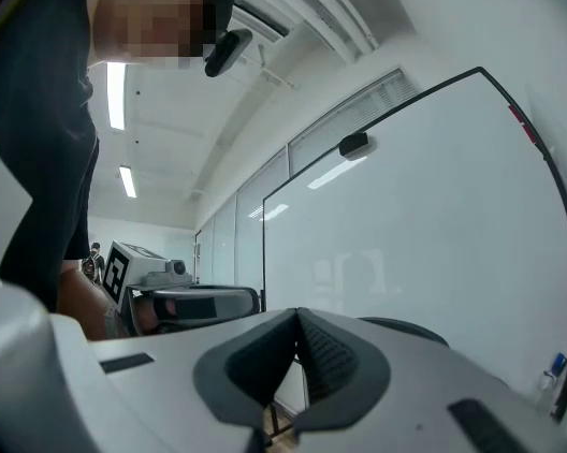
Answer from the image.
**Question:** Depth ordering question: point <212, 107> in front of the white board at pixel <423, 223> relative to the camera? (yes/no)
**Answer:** No.

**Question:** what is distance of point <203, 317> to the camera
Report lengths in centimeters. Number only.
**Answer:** 12.1

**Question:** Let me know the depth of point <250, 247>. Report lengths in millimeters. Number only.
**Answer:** 1716

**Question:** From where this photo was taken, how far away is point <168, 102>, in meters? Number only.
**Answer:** 1.653

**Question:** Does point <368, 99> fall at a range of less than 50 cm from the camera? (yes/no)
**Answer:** No.

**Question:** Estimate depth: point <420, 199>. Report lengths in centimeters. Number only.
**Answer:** 33.4

